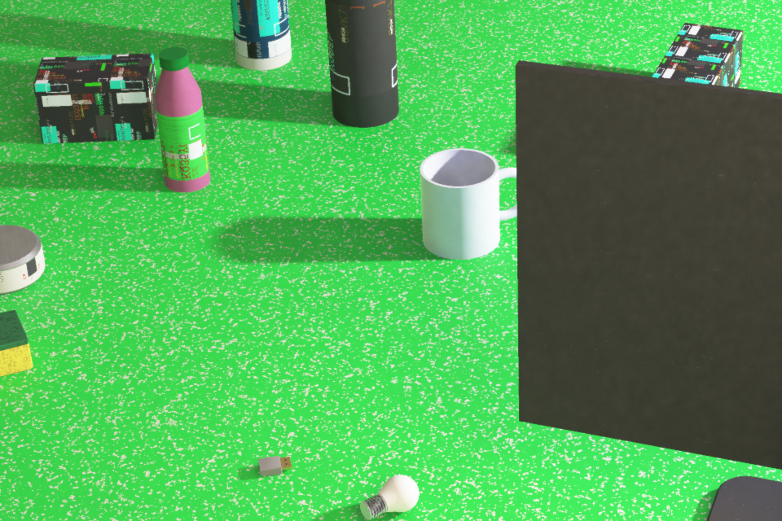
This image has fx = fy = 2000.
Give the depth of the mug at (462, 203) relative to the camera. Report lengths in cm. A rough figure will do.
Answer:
198 cm.
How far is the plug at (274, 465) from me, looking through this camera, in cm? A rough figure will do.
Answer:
174 cm.
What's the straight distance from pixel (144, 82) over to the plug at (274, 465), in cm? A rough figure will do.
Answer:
63 cm.
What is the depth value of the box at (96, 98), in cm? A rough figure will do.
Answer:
222 cm.
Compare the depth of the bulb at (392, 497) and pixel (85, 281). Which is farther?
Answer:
Pixel (85, 281).
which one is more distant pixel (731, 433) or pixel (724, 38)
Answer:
Pixel (724, 38).
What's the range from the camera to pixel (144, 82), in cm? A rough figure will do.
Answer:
221 cm.
